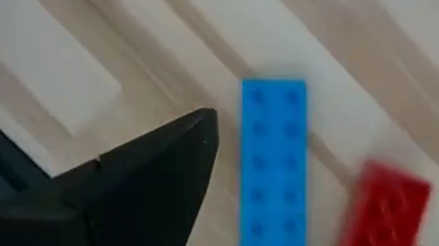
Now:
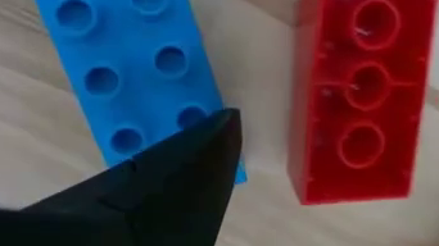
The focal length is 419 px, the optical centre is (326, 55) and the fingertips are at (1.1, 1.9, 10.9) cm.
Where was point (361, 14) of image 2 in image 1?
[386, 196]
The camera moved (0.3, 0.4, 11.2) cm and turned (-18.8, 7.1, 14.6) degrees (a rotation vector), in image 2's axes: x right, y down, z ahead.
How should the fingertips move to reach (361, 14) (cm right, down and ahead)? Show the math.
In image 1: (386, 196)
Lens distortion: small
Corrected for the turn = (386, 196) rotated by (18.8, -7.1, -14.6) degrees = (347, 42)
Shift in y = 42 - 14 = 28 px
Pixels from centre = 42 - 55 = -13 px
Depth = (focal length · move down - pixels from centre · move ahead) / shift = (419 · 0.4 - (-13) · 11.2) / 28 = (167.6 - (-145.6)) / 28 = 313.2 / 28 = 11.2 cm
Right of the camera = (x - centre x) · depth / focal length = (361 - 326) · 11.2 / 419 = 0.9 cm
Down from the camera = (y - centre y) · depth / focal length = (14 - 55) · 11.2 / 419 = -1.1 cm
Offset = (right, down, depth) - fingertips = (0.9, -1.1, 11.2) - (1.1, 1.9, 10.9) = (-0.2, -3.0, 0.3) cm
Is that point where the fingertips would close? no
